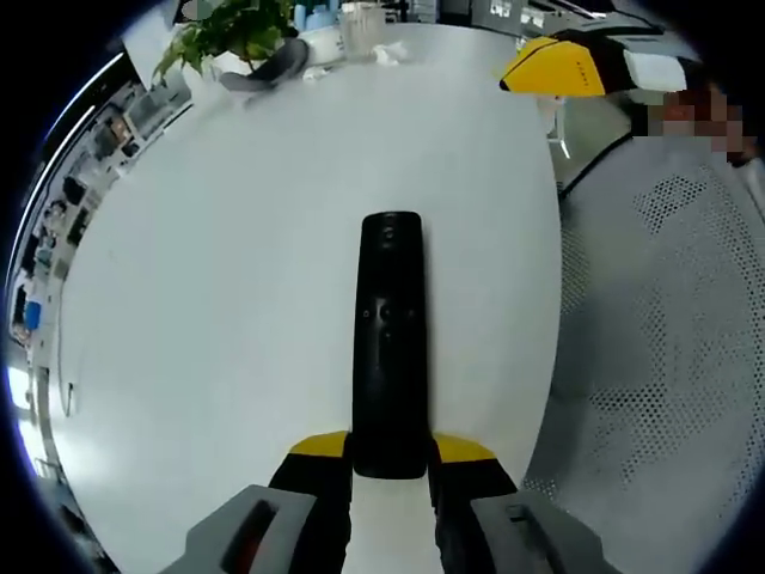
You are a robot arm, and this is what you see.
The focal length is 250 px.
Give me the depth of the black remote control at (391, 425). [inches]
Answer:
4.1
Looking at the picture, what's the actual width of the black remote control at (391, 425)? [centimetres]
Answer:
3.4
